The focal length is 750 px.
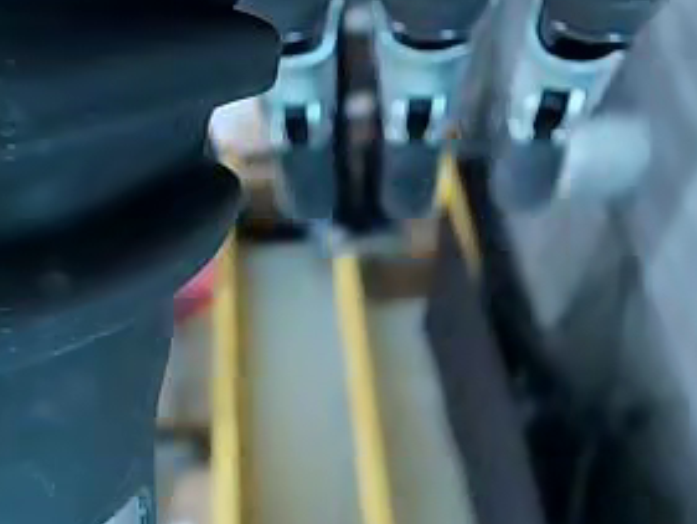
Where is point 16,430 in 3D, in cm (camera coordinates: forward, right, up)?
(5.7, -2.6, -1.3)

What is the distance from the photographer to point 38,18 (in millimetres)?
46

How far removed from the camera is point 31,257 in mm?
53

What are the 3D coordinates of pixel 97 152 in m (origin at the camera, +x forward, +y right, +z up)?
(0.054, -0.018, 0.008)

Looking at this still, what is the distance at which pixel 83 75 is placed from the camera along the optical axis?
0.157 ft

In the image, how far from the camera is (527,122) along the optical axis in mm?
134

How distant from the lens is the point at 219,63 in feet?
0.185

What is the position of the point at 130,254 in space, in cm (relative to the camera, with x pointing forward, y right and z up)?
(5.7, -1.7, 0.0)

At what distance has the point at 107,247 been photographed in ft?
0.187

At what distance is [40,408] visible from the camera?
0.057m

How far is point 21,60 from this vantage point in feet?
0.149

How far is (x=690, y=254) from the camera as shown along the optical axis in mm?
1183
